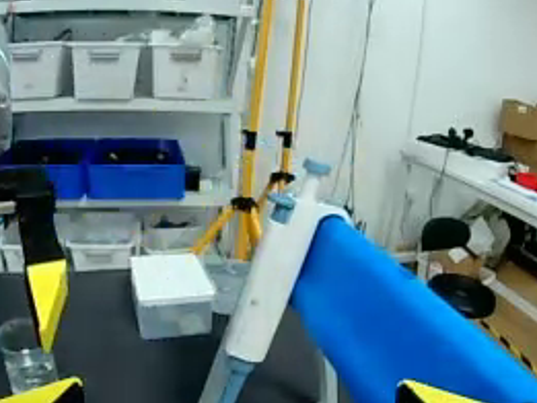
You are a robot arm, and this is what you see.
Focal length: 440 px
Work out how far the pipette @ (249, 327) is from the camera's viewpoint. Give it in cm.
In camera coordinates, the pipette @ (249, 327) has a depth of 29.0 cm.
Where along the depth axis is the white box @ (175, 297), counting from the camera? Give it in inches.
In this image, the depth of the white box @ (175, 297) is roughly 22.1 in.
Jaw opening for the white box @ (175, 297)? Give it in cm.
For the white box @ (175, 297), the width is 10.9 cm.
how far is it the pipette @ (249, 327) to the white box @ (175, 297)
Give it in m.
The pipette @ (249, 327) and the white box @ (175, 297) are 0.288 m apart.
